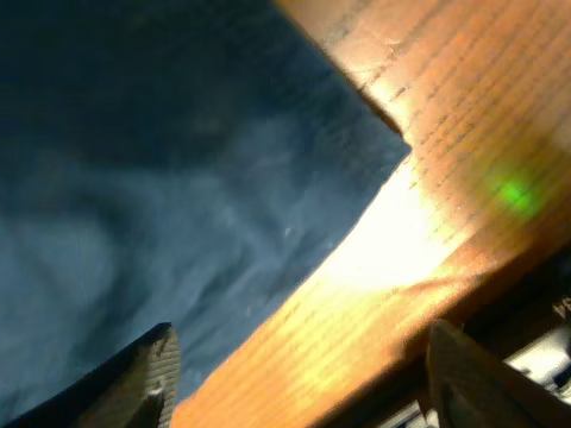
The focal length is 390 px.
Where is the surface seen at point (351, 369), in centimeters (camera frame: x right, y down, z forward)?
(3.4, 7.9, 19.5)

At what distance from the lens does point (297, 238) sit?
0.462 feet

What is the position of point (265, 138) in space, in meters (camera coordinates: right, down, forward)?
(-0.006, -0.023, 0.118)

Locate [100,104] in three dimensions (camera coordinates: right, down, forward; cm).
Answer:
(-5.0, -3.0, 10.7)

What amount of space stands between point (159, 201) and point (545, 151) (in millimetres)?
134

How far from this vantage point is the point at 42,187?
119 millimetres

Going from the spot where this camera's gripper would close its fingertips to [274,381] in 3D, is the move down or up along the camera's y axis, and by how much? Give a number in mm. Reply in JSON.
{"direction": "down", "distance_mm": 49}

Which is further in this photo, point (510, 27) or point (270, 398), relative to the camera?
point (270, 398)

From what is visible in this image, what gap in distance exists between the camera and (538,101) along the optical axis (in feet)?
0.395

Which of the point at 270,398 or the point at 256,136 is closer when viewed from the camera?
the point at 256,136

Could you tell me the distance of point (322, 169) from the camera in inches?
4.97

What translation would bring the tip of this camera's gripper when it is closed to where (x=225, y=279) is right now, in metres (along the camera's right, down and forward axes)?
(-0.026, -0.009, 0.054)

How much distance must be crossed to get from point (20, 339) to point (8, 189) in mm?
71

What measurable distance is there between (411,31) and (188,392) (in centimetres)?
18.0

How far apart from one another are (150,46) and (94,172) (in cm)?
4.2

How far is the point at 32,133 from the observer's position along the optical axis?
109 mm

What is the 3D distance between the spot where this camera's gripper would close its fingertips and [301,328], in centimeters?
7.9

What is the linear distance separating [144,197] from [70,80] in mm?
39

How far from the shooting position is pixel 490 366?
0.071 metres

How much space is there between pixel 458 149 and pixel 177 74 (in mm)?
92

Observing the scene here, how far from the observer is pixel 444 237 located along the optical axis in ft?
0.492

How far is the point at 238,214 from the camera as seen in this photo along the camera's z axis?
0.433 feet

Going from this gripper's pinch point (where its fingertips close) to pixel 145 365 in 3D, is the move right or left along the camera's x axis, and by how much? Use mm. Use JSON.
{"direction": "left", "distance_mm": 31}

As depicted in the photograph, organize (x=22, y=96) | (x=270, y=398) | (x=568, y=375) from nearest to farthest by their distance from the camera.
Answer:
(x=22, y=96), (x=568, y=375), (x=270, y=398)

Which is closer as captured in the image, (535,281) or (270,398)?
(535,281)

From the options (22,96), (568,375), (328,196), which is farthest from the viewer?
(568,375)

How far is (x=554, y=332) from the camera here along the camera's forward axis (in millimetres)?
146
